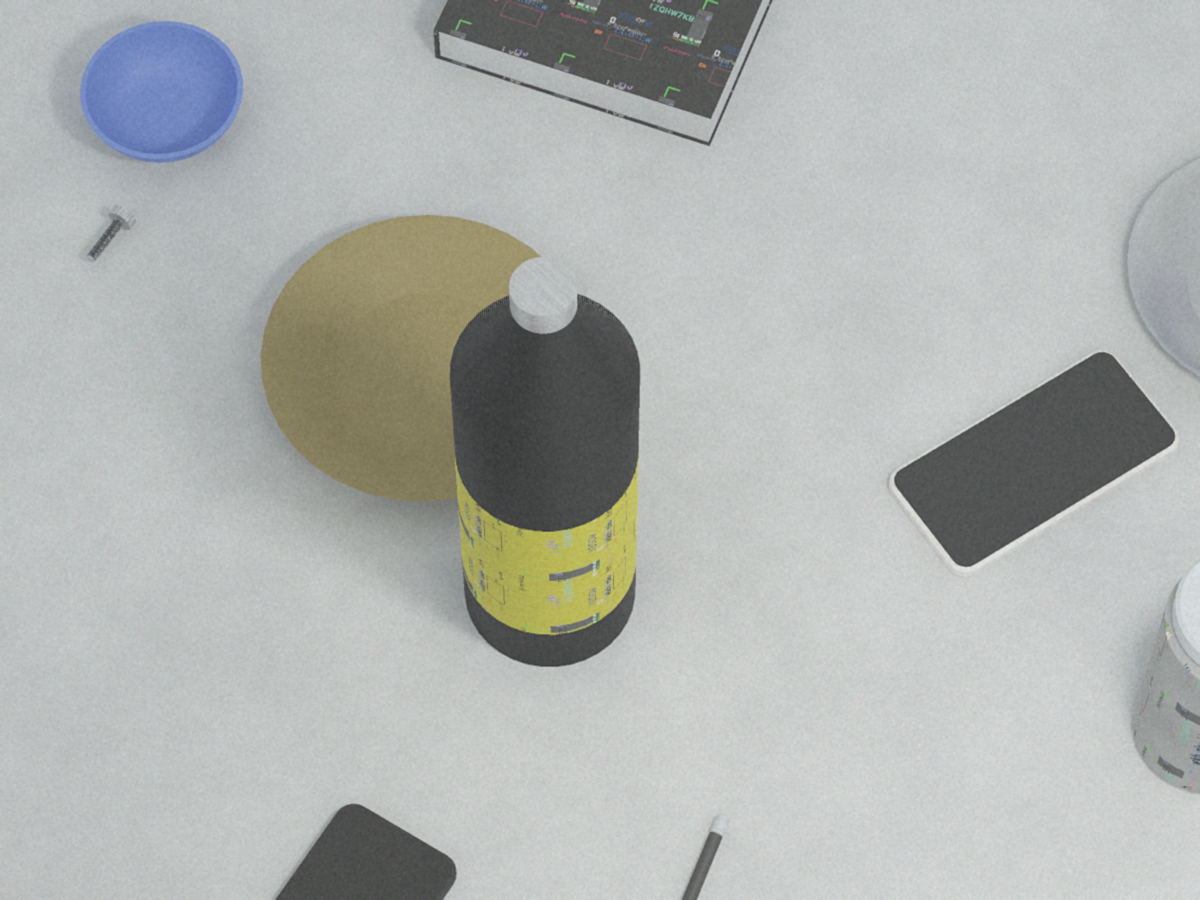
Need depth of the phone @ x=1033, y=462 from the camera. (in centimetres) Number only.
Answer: 202
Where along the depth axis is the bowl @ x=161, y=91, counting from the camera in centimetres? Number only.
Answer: 213
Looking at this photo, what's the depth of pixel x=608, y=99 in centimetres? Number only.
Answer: 212
